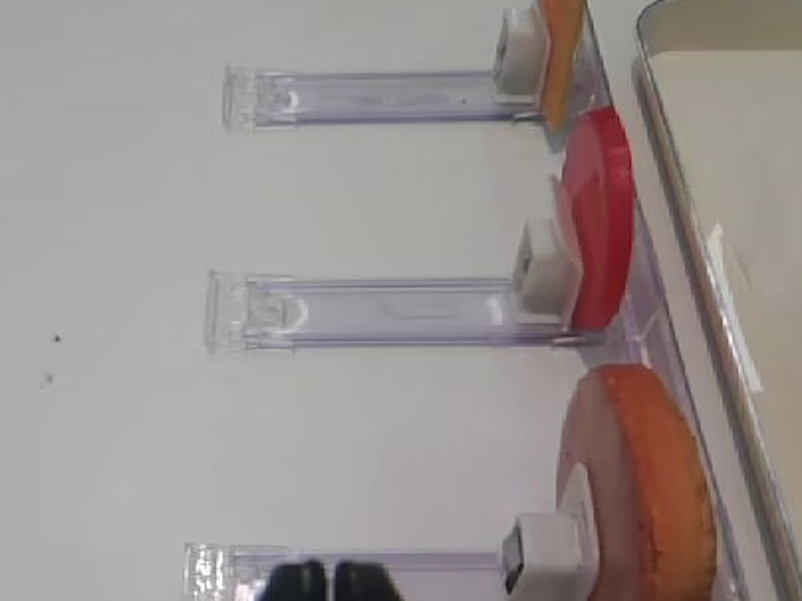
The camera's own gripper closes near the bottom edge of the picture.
Euclidean distance, fingertips → the thin pale yellow-orange cheese slice at x=562, y=4? No need to be exact.
361 mm
Q: how far are the fingertips from the red tomato slice at x=596, y=213? No need to be exact.
259 mm
